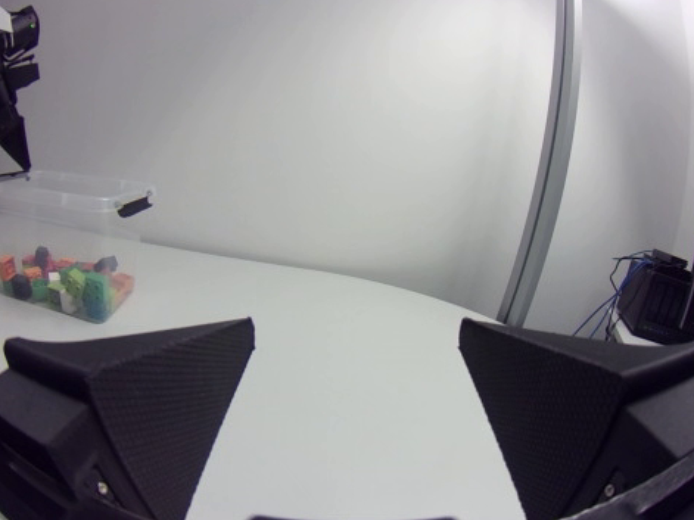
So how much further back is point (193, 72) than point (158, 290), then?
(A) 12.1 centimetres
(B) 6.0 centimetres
A
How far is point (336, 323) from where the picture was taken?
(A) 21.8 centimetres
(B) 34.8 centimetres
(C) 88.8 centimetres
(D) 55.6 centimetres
D
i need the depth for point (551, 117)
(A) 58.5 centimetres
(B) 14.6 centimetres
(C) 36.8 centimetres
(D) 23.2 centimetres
A
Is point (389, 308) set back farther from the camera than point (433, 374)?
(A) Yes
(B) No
A
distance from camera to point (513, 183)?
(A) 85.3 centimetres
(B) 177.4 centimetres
A
